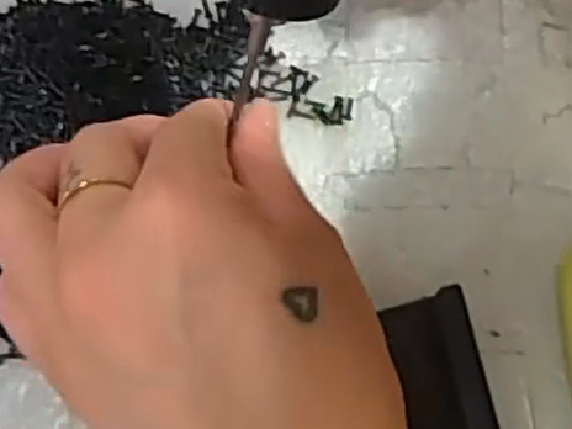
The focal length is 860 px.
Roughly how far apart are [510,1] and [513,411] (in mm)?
147

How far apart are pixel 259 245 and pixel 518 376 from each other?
131 mm

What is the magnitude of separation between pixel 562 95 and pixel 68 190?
0.188 meters

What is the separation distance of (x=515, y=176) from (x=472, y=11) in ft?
0.223

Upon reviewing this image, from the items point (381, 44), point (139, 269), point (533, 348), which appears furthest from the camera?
point (381, 44)

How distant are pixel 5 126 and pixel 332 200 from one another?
11.3cm

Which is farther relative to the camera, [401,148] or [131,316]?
[401,148]

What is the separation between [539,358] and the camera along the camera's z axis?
0.281m

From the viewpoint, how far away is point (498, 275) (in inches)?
11.36

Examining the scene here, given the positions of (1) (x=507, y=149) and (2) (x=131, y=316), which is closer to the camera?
(2) (x=131, y=316)

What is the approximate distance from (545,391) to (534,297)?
3.0 centimetres

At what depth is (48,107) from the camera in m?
0.282

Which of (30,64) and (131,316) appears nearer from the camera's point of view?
(131,316)

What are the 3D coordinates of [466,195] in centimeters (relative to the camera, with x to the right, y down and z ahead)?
(6.1, -0.7, 29.4)

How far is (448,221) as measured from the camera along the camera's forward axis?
0.956ft

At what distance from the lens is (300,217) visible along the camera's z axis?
0.210 m

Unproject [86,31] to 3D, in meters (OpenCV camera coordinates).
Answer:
(-0.070, -0.064, 0.294)

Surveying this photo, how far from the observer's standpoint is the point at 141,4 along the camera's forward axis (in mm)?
316

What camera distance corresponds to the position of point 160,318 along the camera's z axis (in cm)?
18.1

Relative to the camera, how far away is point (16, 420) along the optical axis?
270 millimetres

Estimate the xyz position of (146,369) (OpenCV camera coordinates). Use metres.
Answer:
(-0.030, 0.033, 0.186)

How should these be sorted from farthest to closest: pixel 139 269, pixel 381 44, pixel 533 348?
pixel 381 44 → pixel 533 348 → pixel 139 269

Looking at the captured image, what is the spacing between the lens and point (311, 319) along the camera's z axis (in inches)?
7.25
